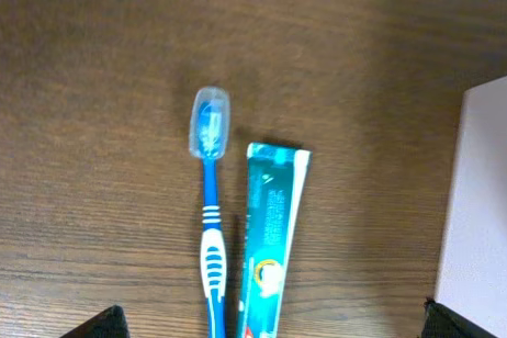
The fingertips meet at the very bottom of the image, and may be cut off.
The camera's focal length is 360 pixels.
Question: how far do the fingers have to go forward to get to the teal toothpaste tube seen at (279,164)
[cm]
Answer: That'd be 11.3 cm.

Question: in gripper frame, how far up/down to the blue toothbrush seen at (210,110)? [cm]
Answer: The gripper should go 3.3 cm up.

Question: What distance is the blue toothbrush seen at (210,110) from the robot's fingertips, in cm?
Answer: That's about 11.8 cm.

